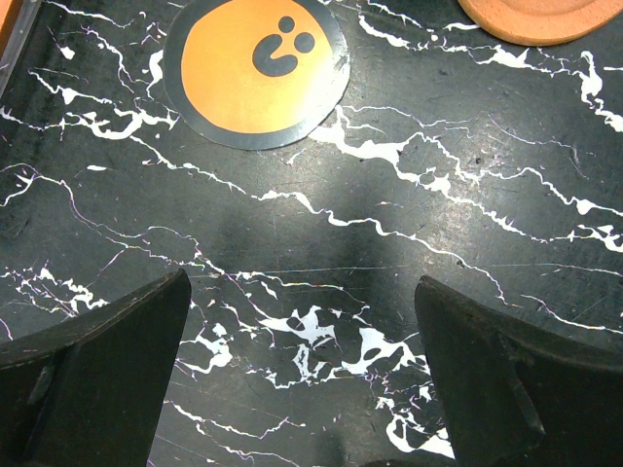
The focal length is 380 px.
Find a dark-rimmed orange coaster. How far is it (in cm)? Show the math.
Pixel: (258, 70)
Endpoints: (164, 74), (348, 74)
Span in the image = 348 - 164 = 184 px
True span ≈ 9.2 cm
Depth = focal length * true span / span in the image = 380 * 9.2 / 184 = 19.0 cm
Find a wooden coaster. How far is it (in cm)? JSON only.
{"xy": [520, 21], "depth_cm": 16.8}
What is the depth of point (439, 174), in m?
0.186
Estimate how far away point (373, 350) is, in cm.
20.0
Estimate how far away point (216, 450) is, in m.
0.215
